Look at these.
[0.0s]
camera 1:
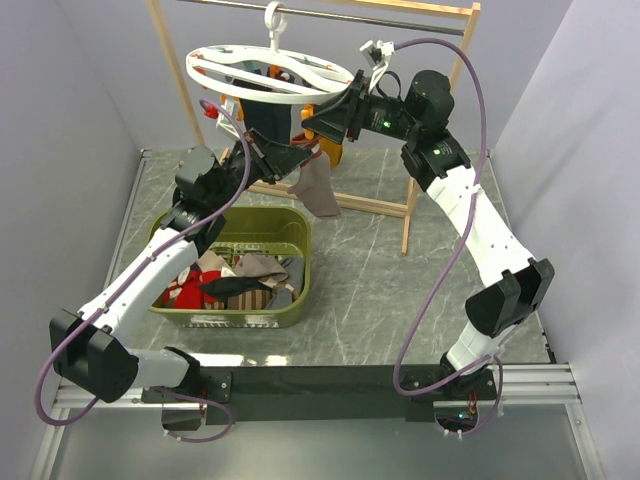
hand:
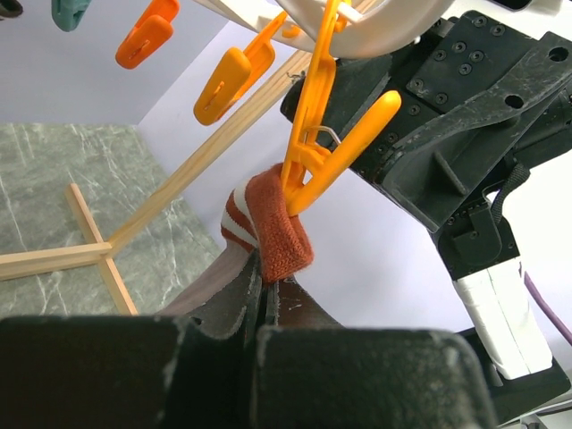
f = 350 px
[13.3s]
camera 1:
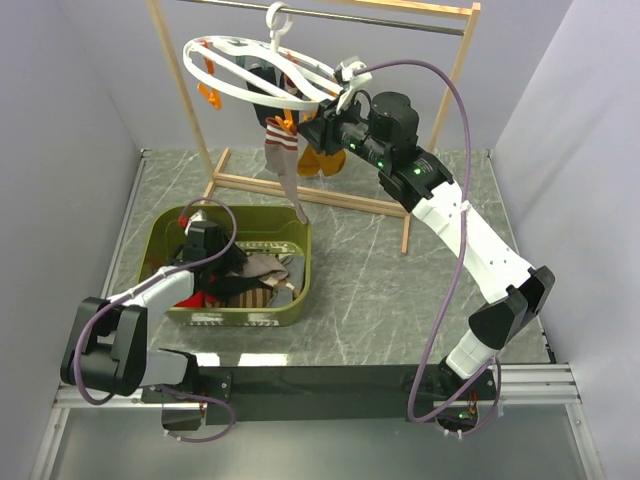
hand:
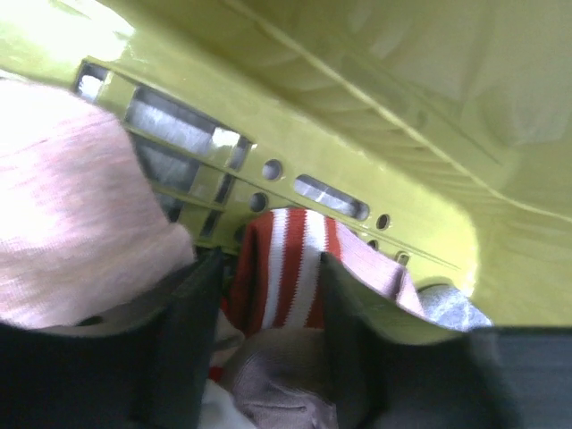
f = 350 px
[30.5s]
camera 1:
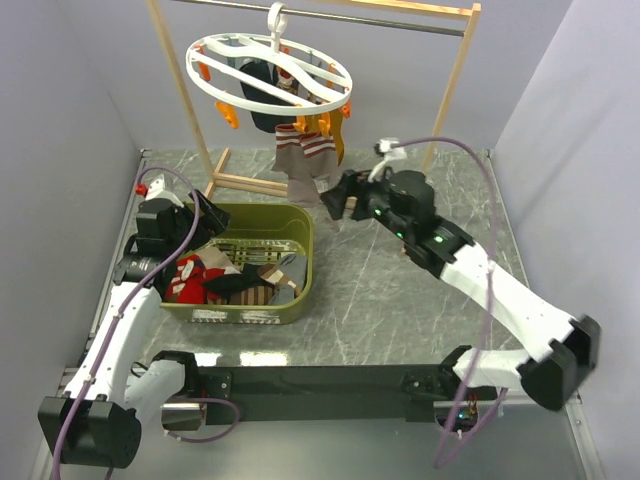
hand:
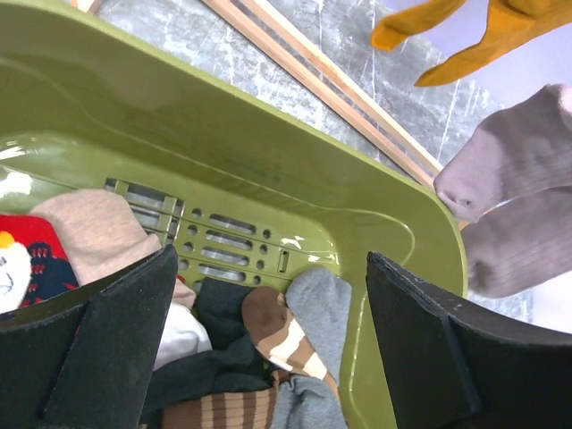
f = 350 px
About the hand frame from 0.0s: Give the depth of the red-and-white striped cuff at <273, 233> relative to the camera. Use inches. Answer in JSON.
{"value_in": 4.6}
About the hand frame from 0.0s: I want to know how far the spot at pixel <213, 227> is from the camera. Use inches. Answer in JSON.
{"value_in": 33.8}
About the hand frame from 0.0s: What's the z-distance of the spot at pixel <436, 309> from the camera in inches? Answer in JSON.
{"value_in": 29.3}
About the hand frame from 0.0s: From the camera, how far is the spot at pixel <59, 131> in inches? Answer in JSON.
{"value_in": 25.8}
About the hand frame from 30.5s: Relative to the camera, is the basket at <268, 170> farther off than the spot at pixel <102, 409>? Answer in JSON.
{"value": true}
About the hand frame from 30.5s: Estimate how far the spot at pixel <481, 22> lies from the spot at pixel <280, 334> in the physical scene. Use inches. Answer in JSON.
{"value_in": 22.5}
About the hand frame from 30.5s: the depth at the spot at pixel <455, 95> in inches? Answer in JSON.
{"value_in": 24.7}
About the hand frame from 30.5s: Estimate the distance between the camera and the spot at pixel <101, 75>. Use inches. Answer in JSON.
{"value_in": 7.2}
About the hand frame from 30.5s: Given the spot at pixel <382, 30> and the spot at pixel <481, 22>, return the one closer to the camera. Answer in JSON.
{"value": "spot at pixel <382, 30>"}
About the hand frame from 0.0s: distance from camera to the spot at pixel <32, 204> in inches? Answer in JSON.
{"value_in": 21.0}
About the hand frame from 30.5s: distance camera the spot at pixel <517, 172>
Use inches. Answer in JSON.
{"value_in": 10.0}
